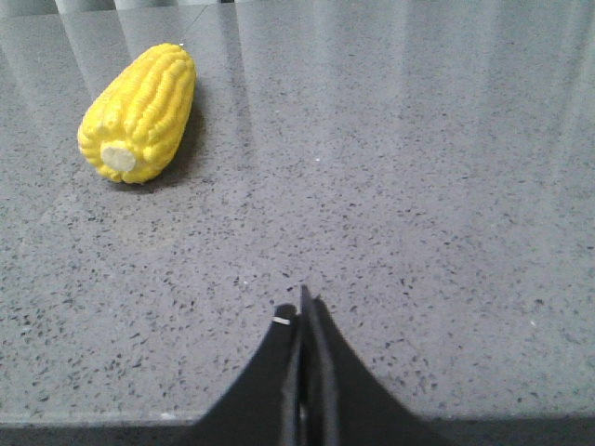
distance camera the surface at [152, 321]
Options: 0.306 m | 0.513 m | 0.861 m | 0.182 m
0.182 m
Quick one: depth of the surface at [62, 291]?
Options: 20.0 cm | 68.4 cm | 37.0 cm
20.0 cm
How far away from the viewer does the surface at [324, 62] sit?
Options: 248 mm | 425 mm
425 mm
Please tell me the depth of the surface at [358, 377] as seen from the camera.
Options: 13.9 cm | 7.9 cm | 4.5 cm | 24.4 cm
7.9 cm
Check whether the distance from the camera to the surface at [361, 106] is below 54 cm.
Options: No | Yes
Yes
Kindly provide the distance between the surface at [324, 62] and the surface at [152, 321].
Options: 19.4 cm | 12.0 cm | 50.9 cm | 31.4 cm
31.4 cm
